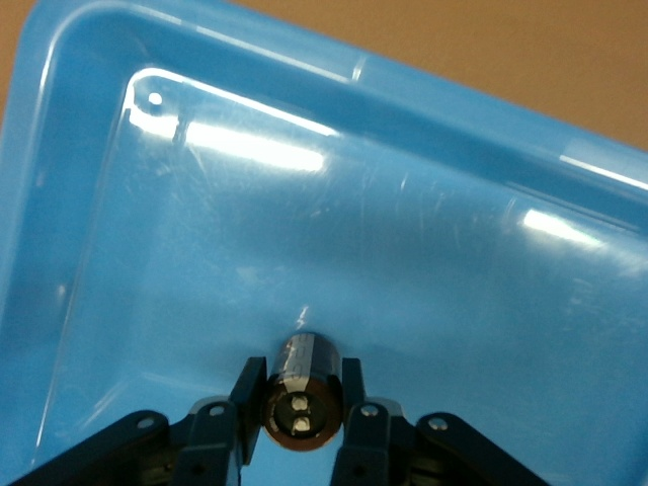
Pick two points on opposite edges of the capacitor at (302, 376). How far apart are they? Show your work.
Actual span ≈ 5.0 cm
Endpoints: (302, 333), (302, 451)
Span in pixels = 451 - 333 = 118 px
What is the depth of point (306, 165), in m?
0.170
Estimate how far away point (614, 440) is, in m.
0.187
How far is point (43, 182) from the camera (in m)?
0.149
